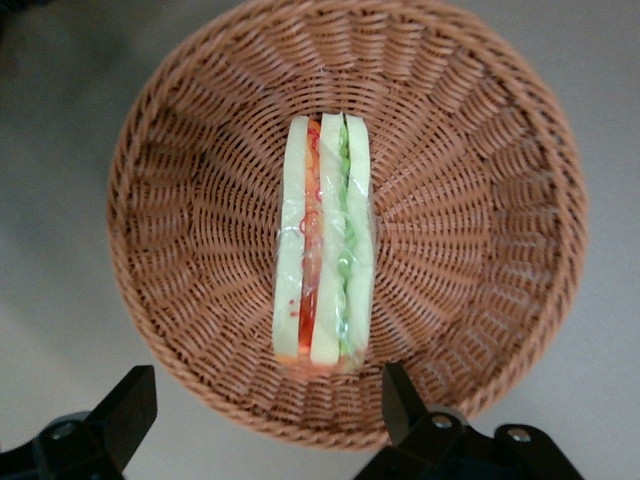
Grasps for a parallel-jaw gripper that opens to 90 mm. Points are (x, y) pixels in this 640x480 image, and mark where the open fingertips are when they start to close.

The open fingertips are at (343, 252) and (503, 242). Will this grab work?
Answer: No

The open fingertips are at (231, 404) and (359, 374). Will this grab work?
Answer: No

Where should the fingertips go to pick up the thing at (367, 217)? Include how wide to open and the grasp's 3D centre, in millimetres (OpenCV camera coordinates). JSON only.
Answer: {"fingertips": [[249, 295], [401, 284]], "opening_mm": 77, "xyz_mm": [1, 23, 196]}

